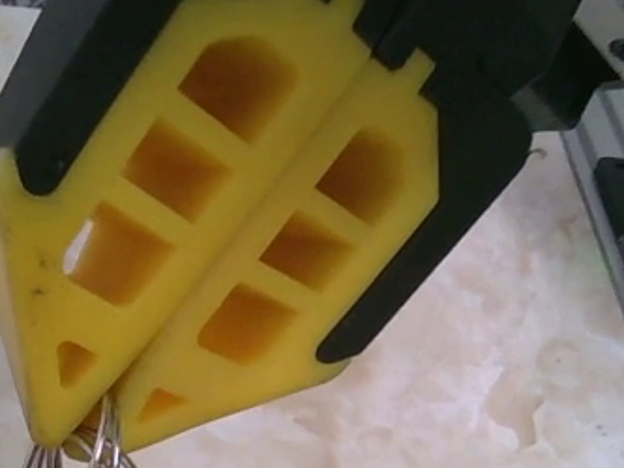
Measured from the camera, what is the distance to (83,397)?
8.7 cm

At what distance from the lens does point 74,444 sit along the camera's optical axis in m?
0.090

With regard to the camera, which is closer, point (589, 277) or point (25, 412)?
point (25, 412)

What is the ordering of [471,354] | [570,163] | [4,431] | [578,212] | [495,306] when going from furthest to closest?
[570,163] > [578,212] > [495,306] > [471,354] > [4,431]

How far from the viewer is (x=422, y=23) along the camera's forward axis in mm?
84

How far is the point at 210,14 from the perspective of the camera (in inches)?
2.97

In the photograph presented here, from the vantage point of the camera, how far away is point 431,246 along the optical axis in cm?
9.6

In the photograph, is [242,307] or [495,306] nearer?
[242,307]

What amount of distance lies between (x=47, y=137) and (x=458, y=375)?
0.320 metres

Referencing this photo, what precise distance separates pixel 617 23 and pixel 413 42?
0.041 metres

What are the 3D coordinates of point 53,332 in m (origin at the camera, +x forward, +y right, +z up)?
(0.082, -0.030, -0.011)

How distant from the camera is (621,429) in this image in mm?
354

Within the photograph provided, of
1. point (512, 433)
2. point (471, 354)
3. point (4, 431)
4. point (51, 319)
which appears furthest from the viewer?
point (471, 354)

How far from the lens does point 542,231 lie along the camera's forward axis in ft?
1.521

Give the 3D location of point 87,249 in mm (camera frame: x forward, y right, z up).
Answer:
(88, -27, -2)

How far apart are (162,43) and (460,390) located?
0.315m

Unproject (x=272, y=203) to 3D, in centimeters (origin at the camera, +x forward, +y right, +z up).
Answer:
(8.6, -0.5, 0.3)

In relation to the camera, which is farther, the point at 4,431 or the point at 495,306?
the point at 495,306

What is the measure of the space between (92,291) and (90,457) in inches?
0.92

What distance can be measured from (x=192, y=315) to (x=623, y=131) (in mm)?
538

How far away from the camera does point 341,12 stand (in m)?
0.081

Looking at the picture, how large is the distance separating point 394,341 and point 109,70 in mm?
321

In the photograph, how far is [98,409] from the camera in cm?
9.0
